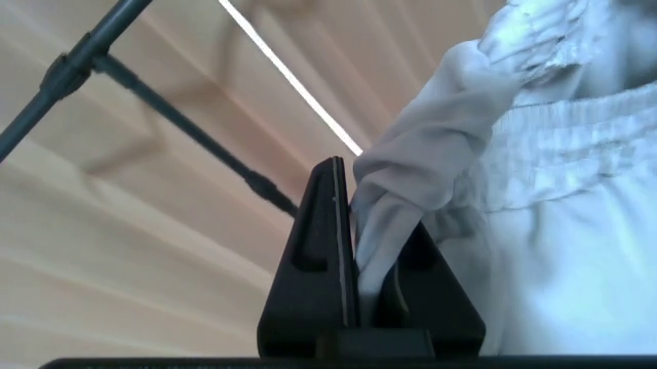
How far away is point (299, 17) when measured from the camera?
0.63 meters

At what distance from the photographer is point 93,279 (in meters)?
0.76

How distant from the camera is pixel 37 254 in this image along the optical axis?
0.69m

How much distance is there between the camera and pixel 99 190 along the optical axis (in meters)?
0.66

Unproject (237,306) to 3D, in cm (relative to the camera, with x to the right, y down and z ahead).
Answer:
(-27.1, 36.3, 101.6)

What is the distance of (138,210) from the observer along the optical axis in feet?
2.33

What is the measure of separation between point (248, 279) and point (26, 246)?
0.50m

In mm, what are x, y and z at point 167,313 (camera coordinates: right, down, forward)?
(-435, 344, 914)

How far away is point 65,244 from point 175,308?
1.081 ft

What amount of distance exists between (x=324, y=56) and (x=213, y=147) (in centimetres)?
31.6

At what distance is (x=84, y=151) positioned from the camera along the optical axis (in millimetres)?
610

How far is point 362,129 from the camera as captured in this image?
79.9 cm

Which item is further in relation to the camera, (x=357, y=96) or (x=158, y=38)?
(x=357, y=96)

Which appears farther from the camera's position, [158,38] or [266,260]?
[266,260]

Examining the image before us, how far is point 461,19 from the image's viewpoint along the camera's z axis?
74.3cm

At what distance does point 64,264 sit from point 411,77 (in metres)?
0.88

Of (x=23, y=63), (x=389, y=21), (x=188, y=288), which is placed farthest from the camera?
(x=188, y=288)

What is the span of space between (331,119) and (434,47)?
288mm

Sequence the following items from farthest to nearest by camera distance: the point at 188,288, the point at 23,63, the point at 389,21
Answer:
1. the point at 188,288
2. the point at 389,21
3. the point at 23,63

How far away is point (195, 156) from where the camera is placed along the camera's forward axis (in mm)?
728

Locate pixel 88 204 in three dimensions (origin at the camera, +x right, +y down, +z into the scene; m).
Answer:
(-0.483, 0.035, 0.675)

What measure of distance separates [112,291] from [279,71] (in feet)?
2.15

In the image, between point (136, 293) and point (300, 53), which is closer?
point (300, 53)
